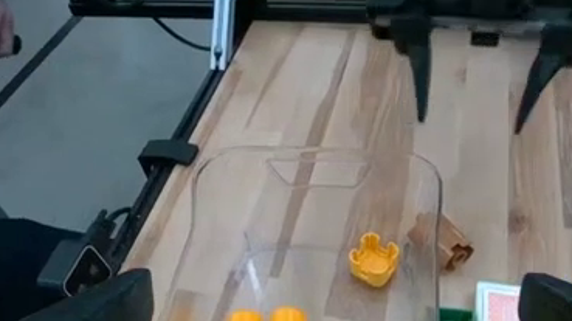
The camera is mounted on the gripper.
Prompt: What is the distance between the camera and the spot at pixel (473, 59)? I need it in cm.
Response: Roughly 58.3 cm from the viewpoint.

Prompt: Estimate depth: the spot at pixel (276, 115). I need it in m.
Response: Its depth is about 0.559 m.

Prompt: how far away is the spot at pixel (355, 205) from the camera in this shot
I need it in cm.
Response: Around 45.5 cm.

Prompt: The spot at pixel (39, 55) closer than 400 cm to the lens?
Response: yes

